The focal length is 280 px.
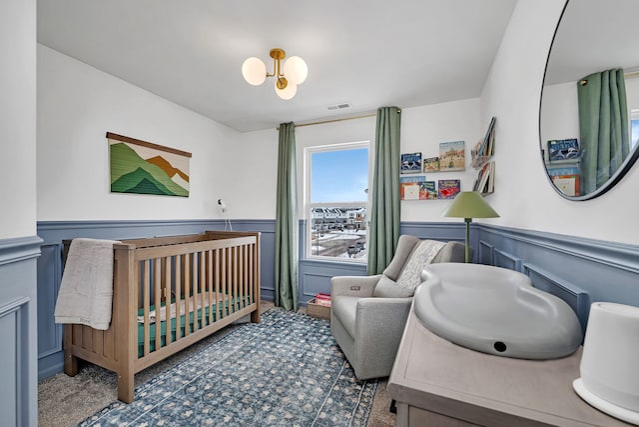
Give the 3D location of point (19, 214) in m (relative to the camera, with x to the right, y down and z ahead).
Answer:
(-1.09, 0.00, 1.02)

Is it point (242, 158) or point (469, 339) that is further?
point (242, 158)

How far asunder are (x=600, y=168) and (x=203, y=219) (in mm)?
3334

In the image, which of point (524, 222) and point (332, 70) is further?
point (332, 70)

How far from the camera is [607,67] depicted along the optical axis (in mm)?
740

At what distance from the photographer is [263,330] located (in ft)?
8.73

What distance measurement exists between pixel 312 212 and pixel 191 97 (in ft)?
5.86

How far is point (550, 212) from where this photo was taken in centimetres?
113

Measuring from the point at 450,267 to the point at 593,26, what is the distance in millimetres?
924

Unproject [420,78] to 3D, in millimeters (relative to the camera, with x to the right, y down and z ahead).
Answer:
(854, -1135, 2371)

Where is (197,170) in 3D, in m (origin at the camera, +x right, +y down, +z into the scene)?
(-1.40, -0.49, 3.21)

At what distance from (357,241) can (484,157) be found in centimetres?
155

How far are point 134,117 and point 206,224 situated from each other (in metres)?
1.34

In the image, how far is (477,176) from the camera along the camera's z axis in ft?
8.54

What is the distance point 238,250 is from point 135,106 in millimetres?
1596

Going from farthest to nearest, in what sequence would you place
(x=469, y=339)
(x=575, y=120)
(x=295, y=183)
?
(x=295, y=183), (x=575, y=120), (x=469, y=339)

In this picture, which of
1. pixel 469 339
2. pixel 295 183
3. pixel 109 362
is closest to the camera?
pixel 469 339

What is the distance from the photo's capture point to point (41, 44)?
6.29 ft

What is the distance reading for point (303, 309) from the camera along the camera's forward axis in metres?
3.31

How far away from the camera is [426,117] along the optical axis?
291cm

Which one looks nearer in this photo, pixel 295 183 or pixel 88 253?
pixel 88 253

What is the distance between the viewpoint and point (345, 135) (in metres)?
3.24

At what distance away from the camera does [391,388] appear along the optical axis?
56 centimetres
